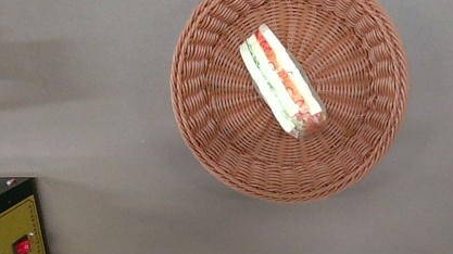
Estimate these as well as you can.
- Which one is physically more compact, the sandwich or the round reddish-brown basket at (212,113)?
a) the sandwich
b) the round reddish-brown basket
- a
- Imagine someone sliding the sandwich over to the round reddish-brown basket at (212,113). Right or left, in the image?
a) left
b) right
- a
